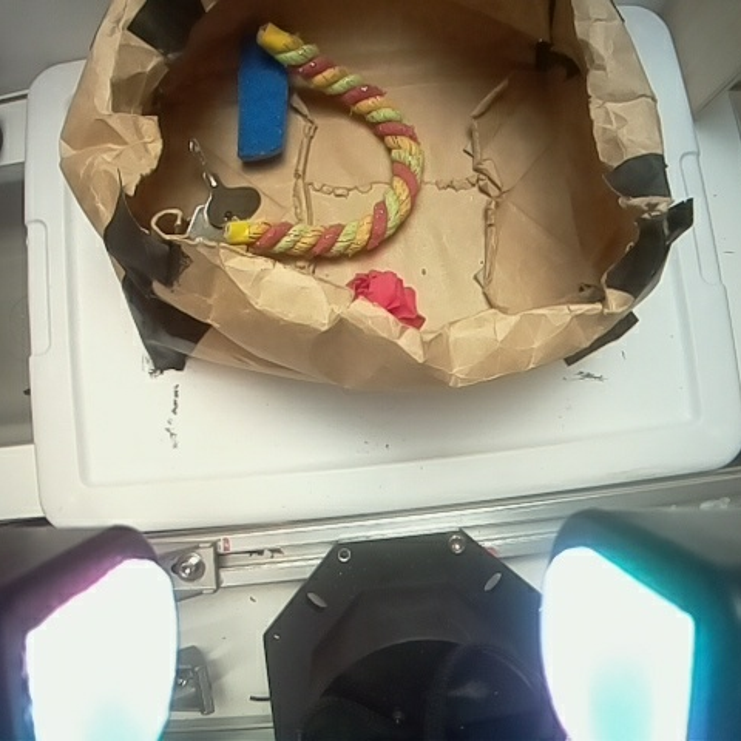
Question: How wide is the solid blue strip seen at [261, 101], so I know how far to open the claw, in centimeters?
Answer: 2.9 centimeters

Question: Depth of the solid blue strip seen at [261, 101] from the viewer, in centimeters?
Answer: 29.4 centimeters

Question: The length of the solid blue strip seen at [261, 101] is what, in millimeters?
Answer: 64 millimeters

